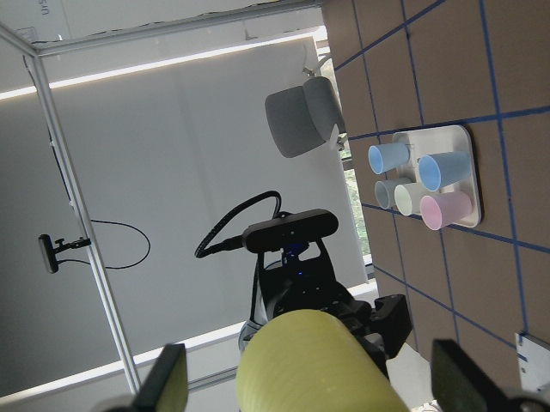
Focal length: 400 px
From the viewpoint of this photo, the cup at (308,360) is 0.2m away.
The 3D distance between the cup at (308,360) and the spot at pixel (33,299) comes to 2.8m.
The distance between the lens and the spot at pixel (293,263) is 0.3m.
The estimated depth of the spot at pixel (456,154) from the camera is 0.8m.
